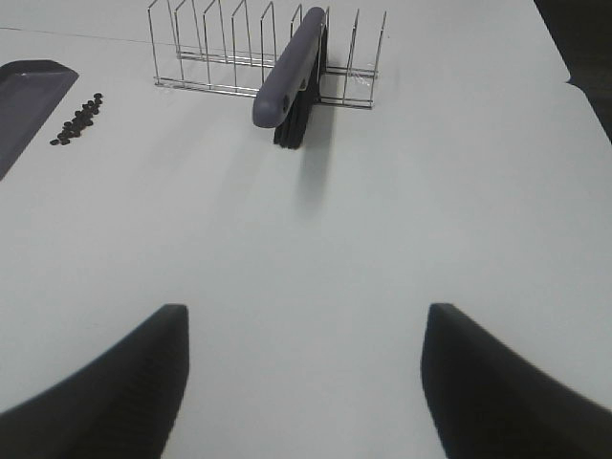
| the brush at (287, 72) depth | 46 centimetres |
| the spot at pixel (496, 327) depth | 41 centimetres |
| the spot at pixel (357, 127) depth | 61 centimetres |
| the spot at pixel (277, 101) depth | 41 centimetres |
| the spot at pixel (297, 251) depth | 46 centimetres |
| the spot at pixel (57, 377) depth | 37 centimetres |
